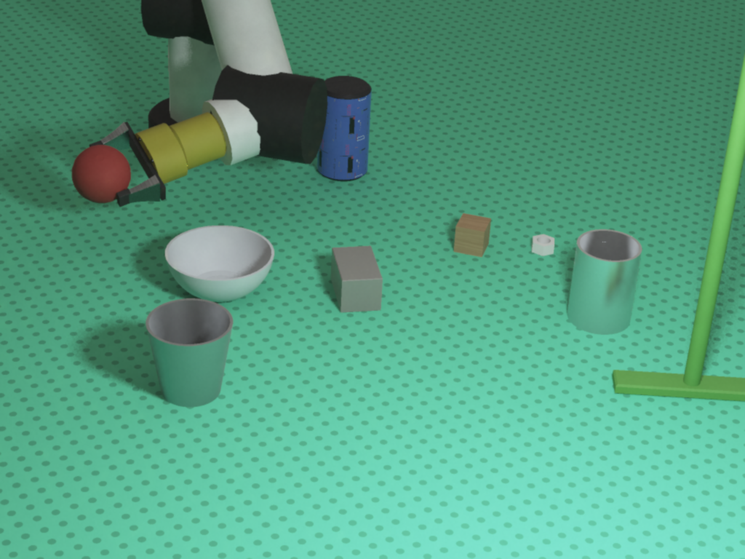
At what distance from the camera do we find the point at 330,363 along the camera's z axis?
61.92 inches

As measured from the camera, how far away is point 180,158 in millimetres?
1721

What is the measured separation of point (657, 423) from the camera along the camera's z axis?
1508 millimetres

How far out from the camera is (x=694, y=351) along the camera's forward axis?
1526 millimetres

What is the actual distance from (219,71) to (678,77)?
0.737 m

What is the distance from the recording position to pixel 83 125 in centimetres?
202.7

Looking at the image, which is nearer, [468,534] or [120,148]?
[468,534]

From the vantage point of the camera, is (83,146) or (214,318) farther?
(83,146)

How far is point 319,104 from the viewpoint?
70.30 inches

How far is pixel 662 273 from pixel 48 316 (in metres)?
0.709

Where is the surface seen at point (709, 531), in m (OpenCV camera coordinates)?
(0.309, 0.231, 1.371)

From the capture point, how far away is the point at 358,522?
1.360 m

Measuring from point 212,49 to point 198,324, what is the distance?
51.8 cm

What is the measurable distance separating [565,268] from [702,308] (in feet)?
0.940

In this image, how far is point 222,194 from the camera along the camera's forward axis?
1878mm

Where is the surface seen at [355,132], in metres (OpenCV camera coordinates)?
(-0.022, -0.185, 1.886)

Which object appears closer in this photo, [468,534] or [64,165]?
[468,534]

